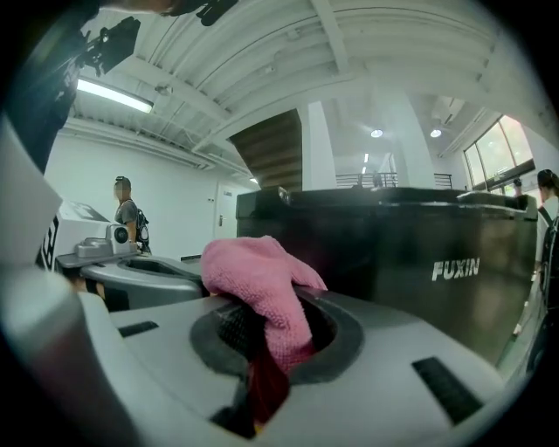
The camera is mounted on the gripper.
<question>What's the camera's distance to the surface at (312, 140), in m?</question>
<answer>1.290m</answer>
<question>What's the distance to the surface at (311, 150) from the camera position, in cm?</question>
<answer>123.9cm</answer>
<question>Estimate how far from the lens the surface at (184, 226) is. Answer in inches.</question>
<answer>104.8in</answer>
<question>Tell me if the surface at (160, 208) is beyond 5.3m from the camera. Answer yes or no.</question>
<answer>no</answer>
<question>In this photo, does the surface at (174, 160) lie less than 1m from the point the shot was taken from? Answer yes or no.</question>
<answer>no</answer>
